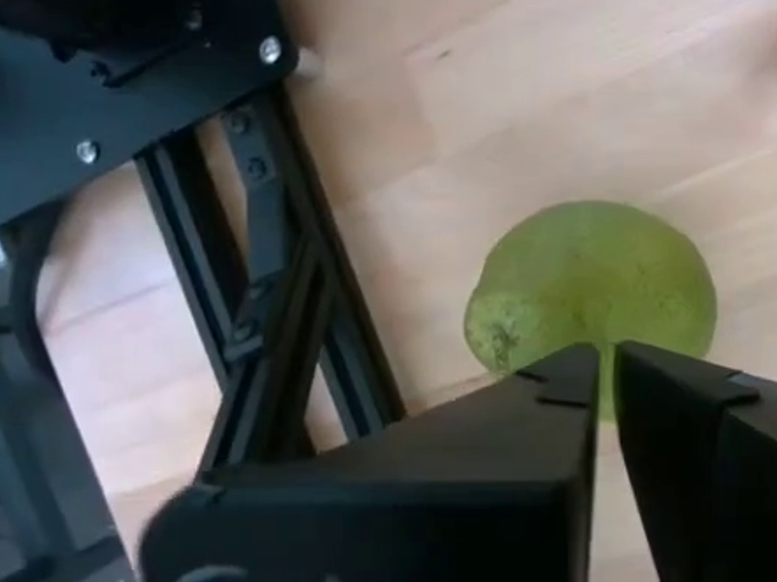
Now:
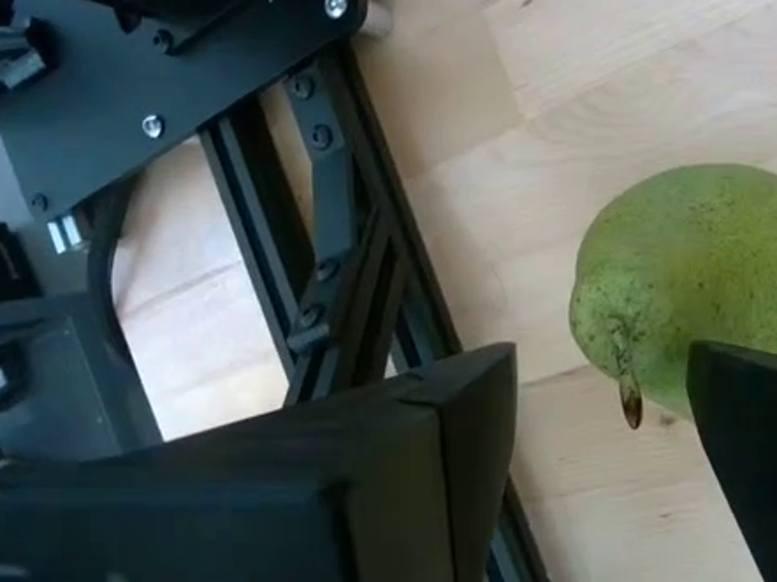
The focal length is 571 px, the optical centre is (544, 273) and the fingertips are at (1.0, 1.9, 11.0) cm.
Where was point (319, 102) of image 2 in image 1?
[254, 138]
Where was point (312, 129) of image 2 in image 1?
[247, 161]
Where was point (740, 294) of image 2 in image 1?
[599, 306]
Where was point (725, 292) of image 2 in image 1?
[586, 306]
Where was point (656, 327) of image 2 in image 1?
[528, 334]
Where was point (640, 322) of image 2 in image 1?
[516, 330]
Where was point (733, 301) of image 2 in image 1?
[593, 312]
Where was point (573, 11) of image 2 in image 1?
[484, 65]
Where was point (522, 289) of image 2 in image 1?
[439, 303]
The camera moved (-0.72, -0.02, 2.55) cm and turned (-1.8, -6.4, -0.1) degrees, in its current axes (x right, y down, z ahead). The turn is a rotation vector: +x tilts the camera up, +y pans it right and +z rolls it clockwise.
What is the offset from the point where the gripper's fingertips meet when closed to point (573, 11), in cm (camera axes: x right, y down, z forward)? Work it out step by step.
Same point in image 1: (484, 65)
Lens distortion: small
Corrected for the turn = (484, 65) rotated by (1.8, 6.4, 0.1) degrees = (548, 46)
Parallax in y = 46 - 11 = 35 px
Pixels from centre = 46 - 273 = -227 px
Depth = (focal length * move down - pixels from centre * move ahead) / parallax = (571 * (-0.02) - (-227) * 2.55) / 35 = (-11.42 - (-578.85)) / 35 = 567.43 / 35 = 16.2 cm
Right of the camera = (x - centre x) * depth / focal length = (573 - 544) * 16.2 / 571 = 0.8 cm
Down from the camera = (y - centre y) * depth / focal length = (11 - 273) * 16.2 / 571 = -7.4 cm
Offset = (right, down, depth) - fingertips = (0.8, -7.4, 16.2) - (1.0, 1.9, 11.0) = (-0.2, -9.3, 5.2) cm
Is that point where the fingertips would close? no
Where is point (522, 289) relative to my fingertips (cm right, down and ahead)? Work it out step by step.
Same point in image 1: (439, 303)
Lens distortion: small
Corrected for the turn = (439, 303) rotated by (1.8, 6.4, 0.1) degrees = (504, 285)
Parallax in x = 504 - 522 = -18 px
Pixels from centre = 504 - 544 = -40 px
Depth = (focal length * move right - pixels from centre * move ahead) / parallax = (571 * (-0.72) - (-40) * 2.55) / (-18) = (-411.12 - (-102)) / (-18) = -309.12 / (-18) = 17.2 cm
Right of the camera = (x - centre x) * depth / focal length = (522 - 544) * 17.2 / 571 = -0.7 cm
Down from the camera = (y - centre y) * depth / focal length = (289 - 273) * 17.2 / 571 = 0.5 cm
Offset = (right, down, depth) - fingertips = (-0.7, 0.5, 17.2) - (1.0, 1.9, 11.0) = (-1.7, -1.4, 6.2) cm
Is that point where the fingertips would close? no
